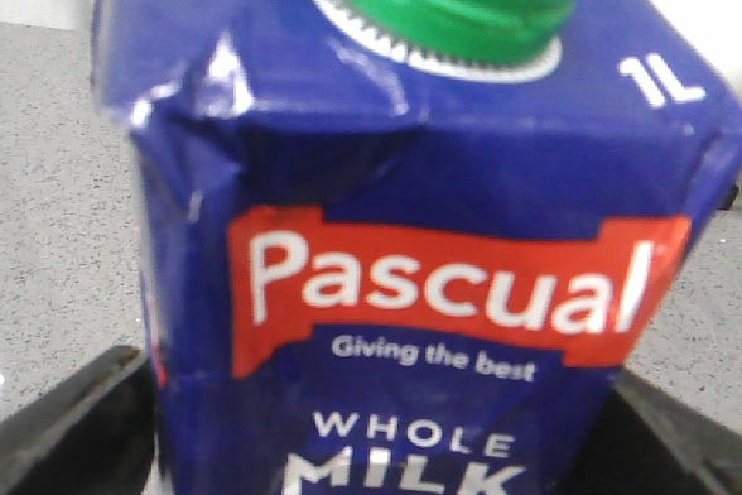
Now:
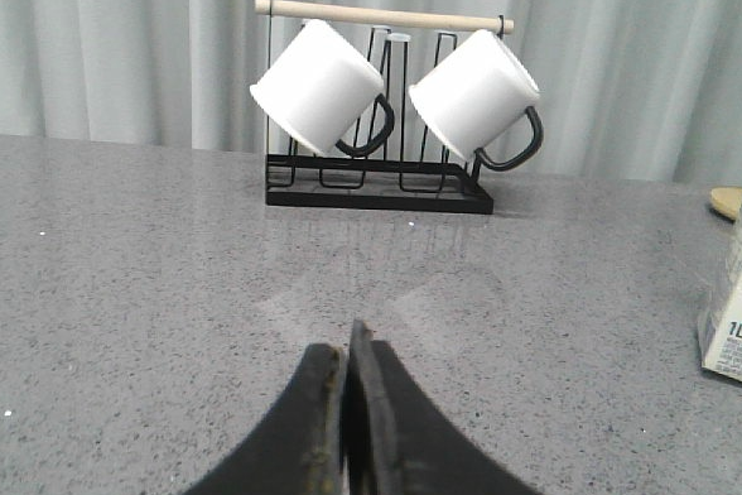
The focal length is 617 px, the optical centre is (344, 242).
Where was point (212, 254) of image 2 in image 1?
hidden
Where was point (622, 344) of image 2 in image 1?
out of view
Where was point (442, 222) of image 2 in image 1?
hidden
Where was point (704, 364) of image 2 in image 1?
out of view
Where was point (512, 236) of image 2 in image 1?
out of view
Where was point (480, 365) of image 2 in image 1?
out of view
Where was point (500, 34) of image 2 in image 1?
out of view
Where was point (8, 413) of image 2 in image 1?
out of view
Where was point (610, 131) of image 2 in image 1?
out of view
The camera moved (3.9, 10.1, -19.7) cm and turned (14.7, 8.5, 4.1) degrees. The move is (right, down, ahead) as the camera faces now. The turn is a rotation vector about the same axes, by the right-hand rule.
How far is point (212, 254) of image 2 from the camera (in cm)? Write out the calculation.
Match in image 1: hidden, so can't triangulate
Estimated depth ~ 48.4 cm
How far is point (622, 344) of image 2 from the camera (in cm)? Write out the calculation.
Match in image 1: out of view, so can't triangulate
Estimated depth ~ 40.9 cm
